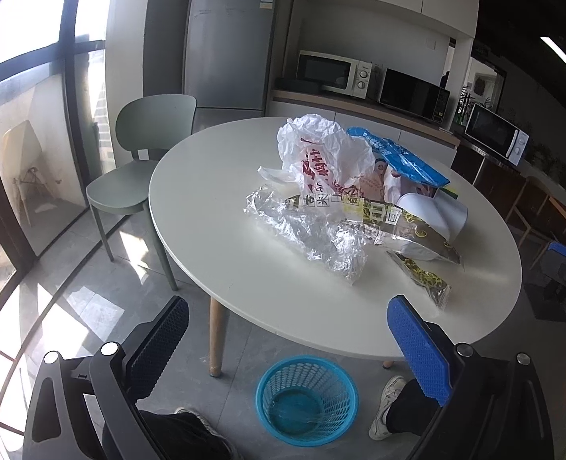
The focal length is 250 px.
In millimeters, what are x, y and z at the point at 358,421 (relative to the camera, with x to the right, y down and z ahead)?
(267, 686, 645)

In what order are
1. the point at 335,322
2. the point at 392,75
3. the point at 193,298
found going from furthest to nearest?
the point at 392,75, the point at 193,298, the point at 335,322

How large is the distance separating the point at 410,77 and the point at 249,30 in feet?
3.133

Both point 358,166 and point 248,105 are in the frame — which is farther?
point 248,105

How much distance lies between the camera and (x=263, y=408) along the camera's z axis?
0.502 metres

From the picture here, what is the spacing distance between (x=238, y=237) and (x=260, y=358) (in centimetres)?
74.4

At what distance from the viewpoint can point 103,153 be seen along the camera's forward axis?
1384 millimetres

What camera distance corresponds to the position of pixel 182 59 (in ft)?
3.682

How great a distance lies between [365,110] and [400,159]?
113.7 centimetres

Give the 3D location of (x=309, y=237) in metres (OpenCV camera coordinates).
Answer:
(0.026, 0.007, 0.243)

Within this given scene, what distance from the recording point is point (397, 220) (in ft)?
0.754

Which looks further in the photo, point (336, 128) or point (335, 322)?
point (336, 128)

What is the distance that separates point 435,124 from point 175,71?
64.69 inches

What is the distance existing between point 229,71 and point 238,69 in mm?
53

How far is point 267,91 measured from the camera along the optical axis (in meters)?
1.214

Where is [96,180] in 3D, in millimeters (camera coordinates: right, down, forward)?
(-842, -224, 854)

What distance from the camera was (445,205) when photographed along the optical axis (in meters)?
0.279

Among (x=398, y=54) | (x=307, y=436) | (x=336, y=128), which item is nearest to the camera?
(x=336, y=128)

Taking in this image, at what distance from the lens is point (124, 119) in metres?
0.911

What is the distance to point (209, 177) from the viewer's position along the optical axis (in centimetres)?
36.9

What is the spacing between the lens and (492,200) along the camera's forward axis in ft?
5.483

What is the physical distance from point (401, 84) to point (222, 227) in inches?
57.30

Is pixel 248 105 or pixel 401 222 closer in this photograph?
pixel 401 222
